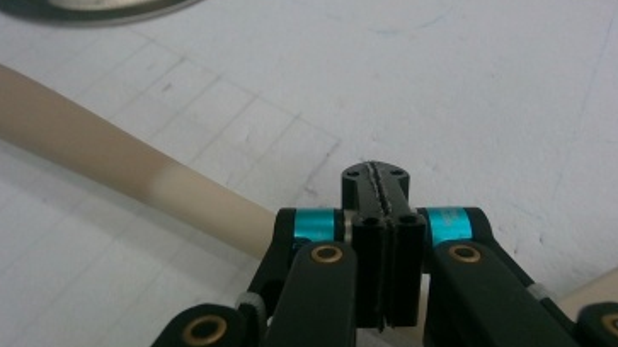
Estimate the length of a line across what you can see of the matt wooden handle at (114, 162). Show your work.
True size ≈ 2.1 cm
Endpoints: (104, 185), (128, 134)
Size in the image = √((128 − 104)² + (185 − 134)²) = 56 px
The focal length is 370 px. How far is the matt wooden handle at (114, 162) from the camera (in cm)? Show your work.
Distance = focal length × true size ÷ size in the image = 370 × 2.1 ÷ 56 = 13.9 cm
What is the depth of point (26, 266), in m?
0.11
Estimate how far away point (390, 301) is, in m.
0.08
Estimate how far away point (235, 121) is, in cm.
14.2
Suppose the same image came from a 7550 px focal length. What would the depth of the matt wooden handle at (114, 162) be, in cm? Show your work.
Distance = focal length × true size ÷ size in the image = 7550 × 2.1 ÷ 56 = 283.1 cm
